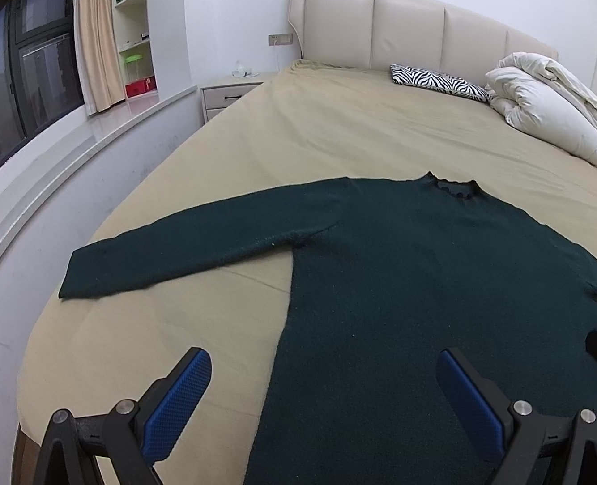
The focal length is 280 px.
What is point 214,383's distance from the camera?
220 millimetres

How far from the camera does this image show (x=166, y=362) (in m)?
0.233

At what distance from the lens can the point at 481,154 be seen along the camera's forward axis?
58.6 centimetres

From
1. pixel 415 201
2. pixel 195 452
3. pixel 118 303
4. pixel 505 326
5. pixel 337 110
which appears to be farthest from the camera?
pixel 337 110

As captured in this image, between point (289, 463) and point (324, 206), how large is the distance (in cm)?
31.6

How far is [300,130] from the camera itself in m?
0.629

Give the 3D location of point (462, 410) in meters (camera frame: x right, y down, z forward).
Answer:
(0.060, 0.062, 0.074)

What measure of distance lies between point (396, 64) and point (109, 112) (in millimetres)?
1997

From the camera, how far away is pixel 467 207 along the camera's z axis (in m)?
0.393

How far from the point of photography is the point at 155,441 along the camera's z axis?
0.194 feet

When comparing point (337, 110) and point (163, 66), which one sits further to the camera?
point (163, 66)

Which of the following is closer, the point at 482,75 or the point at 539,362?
the point at 539,362

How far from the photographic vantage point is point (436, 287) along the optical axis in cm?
27.7

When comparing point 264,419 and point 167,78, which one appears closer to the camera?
point 264,419

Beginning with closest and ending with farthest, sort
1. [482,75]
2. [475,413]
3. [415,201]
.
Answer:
[475,413] → [415,201] → [482,75]

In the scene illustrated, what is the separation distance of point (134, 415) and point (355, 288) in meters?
0.249

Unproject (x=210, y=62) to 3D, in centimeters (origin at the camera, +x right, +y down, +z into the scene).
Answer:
(-64.7, -128.2, 156.8)

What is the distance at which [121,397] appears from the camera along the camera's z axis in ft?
0.657

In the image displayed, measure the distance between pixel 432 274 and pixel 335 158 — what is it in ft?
1.036

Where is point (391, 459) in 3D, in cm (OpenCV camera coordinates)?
(7.0, 17.0, 15.6)

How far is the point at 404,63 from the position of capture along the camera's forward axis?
1358mm

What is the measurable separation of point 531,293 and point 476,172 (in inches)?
13.84

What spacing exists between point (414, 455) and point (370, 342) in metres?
0.114
